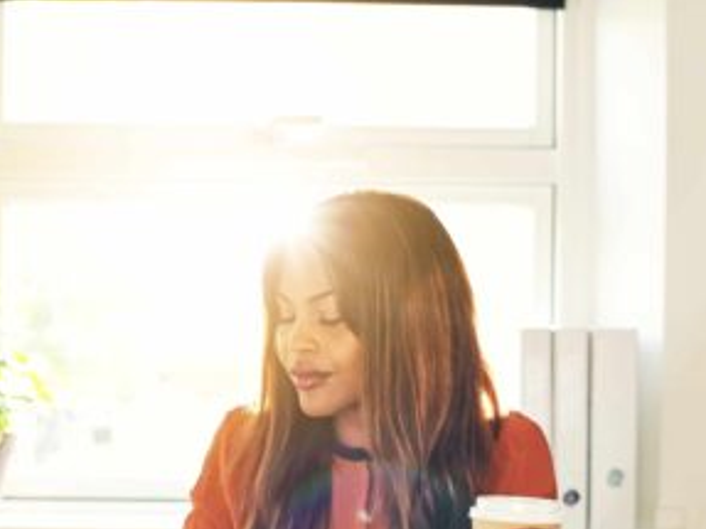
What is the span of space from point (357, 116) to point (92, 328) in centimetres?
71

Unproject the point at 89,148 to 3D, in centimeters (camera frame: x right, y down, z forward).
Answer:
(-55, -24, 299)

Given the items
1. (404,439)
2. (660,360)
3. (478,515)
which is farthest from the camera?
(660,360)

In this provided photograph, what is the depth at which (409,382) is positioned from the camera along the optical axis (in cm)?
186

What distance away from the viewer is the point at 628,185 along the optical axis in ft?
9.17

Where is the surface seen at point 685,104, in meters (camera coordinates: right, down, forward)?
(0.60, -0.29, 2.62)

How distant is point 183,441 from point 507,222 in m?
0.82

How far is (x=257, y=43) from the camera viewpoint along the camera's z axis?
303 centimetres

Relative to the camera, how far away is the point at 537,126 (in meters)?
3.04

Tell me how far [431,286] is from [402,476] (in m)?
0.25

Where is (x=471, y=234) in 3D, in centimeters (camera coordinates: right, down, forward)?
(25, -6, 301)

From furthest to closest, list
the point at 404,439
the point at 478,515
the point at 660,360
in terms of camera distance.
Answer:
the point at 660,360
the point at 404,439
the point at 478,515

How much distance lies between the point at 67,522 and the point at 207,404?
48 centimetres

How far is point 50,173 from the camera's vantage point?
9.79ft

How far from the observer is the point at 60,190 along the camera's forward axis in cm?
298

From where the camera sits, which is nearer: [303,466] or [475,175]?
[303,466]

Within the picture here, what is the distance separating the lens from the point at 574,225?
9.82 feet

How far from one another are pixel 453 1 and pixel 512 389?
81 centimetres

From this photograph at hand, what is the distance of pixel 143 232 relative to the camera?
9.83 ft

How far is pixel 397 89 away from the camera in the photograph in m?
3.03

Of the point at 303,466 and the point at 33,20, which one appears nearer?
the point at 303,466

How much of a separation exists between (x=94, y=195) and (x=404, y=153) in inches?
25.7

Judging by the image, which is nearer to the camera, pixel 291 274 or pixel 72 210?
pixel 291 274
